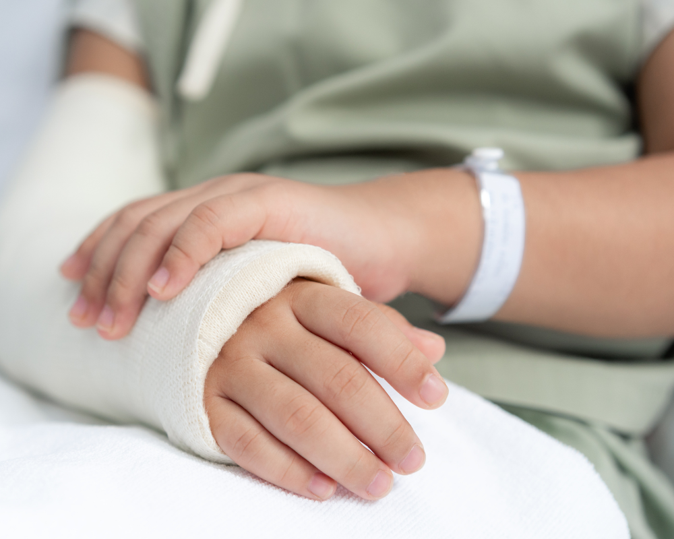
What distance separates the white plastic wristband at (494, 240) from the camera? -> approximately 25.2 centimeters
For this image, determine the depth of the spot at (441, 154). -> approximately 29.9 centimeters
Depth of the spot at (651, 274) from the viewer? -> approximately 25.4 centimeters
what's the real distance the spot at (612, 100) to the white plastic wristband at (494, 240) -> approximately 8.7 centimeters
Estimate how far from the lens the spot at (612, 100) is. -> approximately 29.8 centimeters
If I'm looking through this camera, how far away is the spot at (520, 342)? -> approximately 28.0 centimeters
